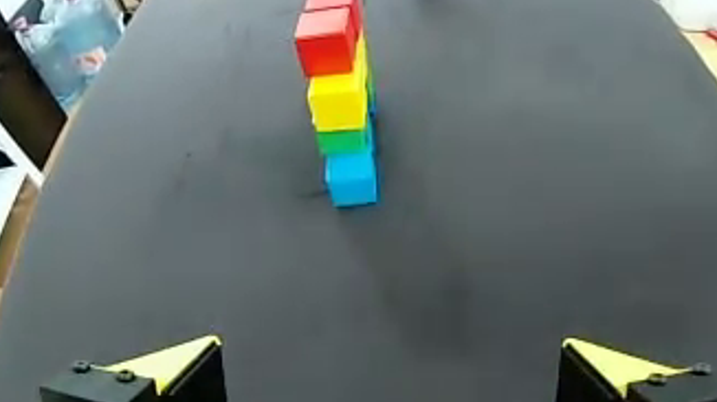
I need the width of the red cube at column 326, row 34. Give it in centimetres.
About 3.4 cm across.

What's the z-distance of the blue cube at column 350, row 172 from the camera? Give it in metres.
Roughly 0.302 m.

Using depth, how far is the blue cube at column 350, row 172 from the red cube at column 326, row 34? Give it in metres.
It comes to 0.093 m.

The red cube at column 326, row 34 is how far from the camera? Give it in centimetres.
Roughly 25.1 cm.

